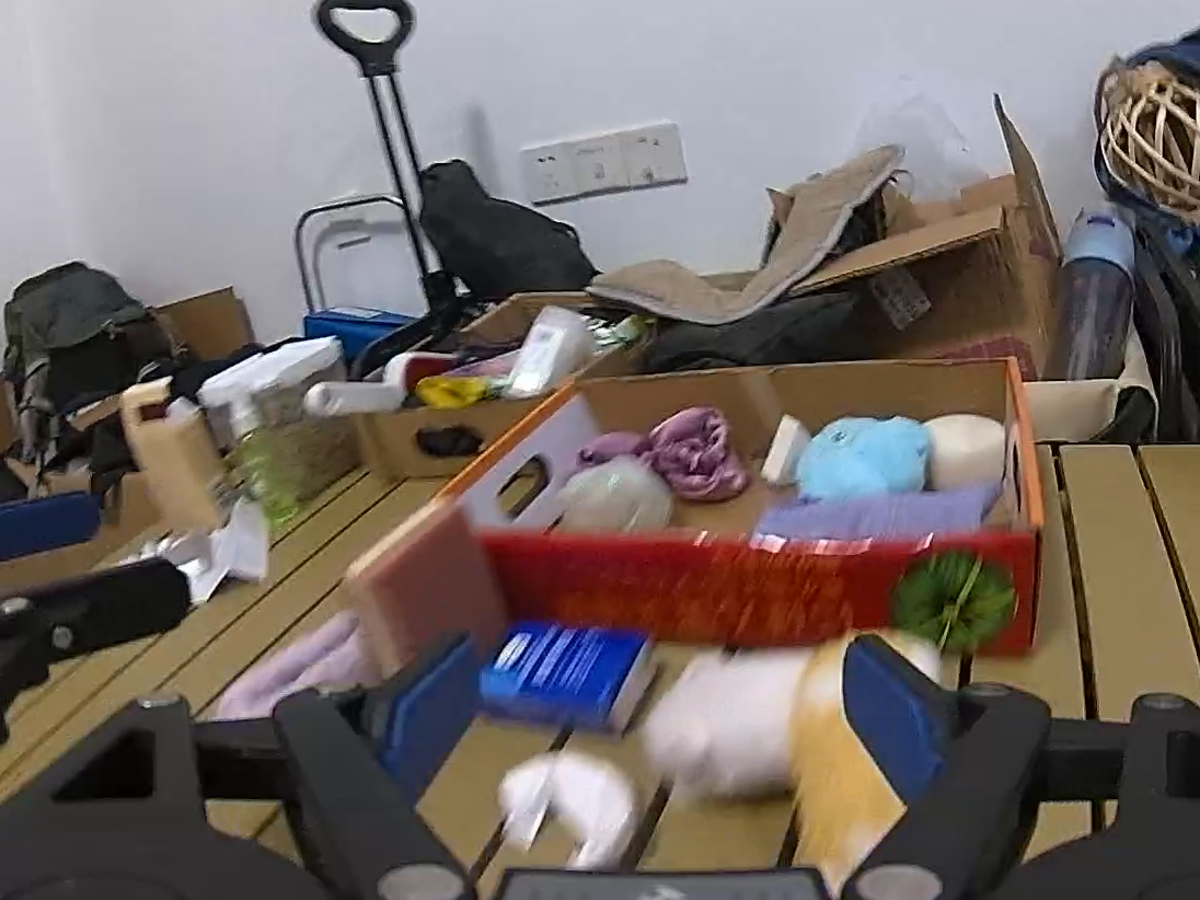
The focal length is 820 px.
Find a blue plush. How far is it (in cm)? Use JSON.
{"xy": [854, 453], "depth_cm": 48.0}
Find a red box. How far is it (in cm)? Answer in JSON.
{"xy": [695, 583], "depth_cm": 37.8}
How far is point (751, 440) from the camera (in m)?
0.578
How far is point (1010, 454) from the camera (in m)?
0.461
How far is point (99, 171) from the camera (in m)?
1.447
